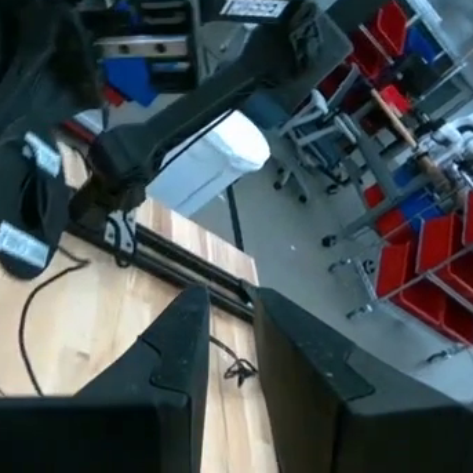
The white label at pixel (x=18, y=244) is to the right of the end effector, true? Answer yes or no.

No.

